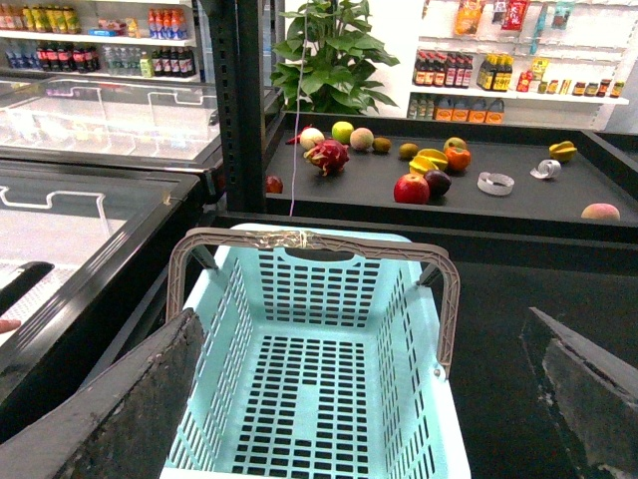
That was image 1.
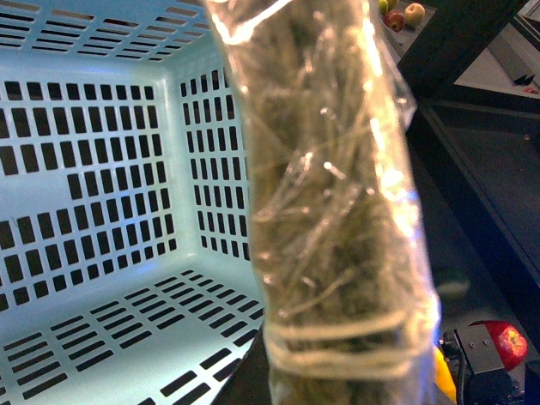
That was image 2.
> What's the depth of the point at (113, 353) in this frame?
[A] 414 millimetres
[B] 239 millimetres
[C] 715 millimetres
[B] 239 millimetres
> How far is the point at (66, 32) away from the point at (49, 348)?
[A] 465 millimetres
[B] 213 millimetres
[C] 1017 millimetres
[B] 213 millimetres
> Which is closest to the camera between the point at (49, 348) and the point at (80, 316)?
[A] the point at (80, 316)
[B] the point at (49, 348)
[B] the point at (49, 348)
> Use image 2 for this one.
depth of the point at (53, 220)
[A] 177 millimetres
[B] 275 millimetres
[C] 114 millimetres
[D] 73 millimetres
[B] 275 millimetres
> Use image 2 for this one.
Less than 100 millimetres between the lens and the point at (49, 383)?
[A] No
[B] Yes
[A] No
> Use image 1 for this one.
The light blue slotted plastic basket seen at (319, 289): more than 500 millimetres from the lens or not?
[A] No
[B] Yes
[B] Yes
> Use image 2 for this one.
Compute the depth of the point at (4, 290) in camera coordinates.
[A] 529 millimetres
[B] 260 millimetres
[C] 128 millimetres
[B] 260 millimetres
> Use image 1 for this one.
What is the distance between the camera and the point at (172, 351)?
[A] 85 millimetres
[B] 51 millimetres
[A] 85 millimetres
